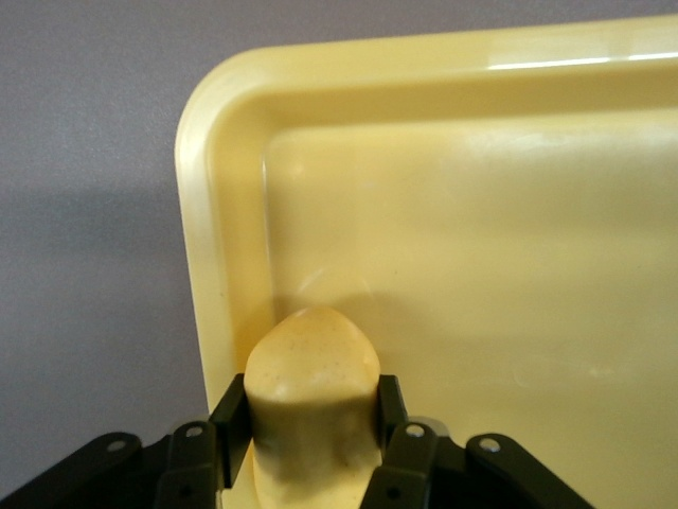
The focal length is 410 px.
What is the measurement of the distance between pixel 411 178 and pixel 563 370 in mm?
110

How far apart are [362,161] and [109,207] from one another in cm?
11.9

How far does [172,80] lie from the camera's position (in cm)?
17.6

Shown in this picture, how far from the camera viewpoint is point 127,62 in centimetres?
17.5

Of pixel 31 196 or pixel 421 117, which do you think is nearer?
pixel 421 117

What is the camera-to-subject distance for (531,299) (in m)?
0.18

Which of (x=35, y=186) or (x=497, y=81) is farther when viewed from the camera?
(x=35, y=186)

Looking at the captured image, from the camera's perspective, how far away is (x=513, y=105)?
16.1 centimetres

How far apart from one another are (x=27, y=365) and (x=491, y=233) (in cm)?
23.9

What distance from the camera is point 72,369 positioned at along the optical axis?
208 millimetres

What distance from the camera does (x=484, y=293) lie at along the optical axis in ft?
0.59

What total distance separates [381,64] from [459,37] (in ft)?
0.09

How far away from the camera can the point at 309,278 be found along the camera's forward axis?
0.19m

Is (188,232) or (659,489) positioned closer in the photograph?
(188,232)

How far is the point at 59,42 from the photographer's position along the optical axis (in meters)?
0.18

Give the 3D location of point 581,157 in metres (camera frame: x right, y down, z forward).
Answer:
(0.098, -0.041, 0.166)

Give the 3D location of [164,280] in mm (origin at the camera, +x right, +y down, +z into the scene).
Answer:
(-85, 10, 195)

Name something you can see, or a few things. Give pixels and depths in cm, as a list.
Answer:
- potato [311,408]: 12.4 cm
